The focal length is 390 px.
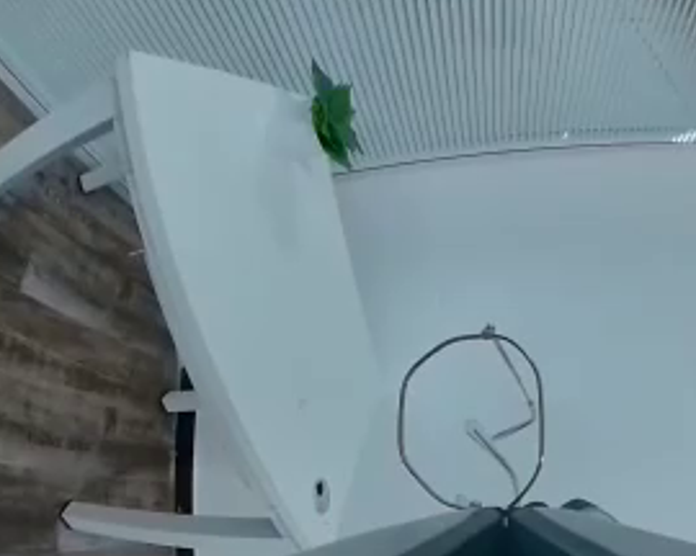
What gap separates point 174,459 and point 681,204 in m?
1.854

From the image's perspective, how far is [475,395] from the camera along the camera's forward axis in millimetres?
940

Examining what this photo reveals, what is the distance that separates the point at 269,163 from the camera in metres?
0.697

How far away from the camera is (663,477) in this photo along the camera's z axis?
2.143 feet

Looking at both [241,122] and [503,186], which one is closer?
[241,122]

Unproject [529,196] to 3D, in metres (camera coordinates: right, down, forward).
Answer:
(0.526, -0.259, 1.079)

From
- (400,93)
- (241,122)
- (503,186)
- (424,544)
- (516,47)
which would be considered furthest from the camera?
(503,186)

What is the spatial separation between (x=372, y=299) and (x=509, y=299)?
39.6 centimetres

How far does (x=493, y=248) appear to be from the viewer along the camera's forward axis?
1.091m

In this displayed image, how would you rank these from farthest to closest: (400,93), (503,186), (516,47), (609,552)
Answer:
(503,186), (400,93), (516,47), (609,552)

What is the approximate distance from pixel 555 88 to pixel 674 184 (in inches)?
21.46

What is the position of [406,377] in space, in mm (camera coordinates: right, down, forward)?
(143, 263, 1023)

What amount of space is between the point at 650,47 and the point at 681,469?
1.068m

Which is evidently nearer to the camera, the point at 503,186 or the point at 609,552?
the point at 609,552

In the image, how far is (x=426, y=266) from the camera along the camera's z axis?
1.143m

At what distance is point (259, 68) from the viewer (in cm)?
89.7

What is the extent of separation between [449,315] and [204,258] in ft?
2.327

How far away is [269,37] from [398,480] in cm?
106.4

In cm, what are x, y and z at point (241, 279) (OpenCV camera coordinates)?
(-15.3, 0.1, 59.8)

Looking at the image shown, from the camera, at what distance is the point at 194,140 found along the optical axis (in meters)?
0.520

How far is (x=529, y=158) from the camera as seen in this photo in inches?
38.47

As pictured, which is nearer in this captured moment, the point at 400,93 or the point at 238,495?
the point at 400,93

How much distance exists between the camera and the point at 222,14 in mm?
779
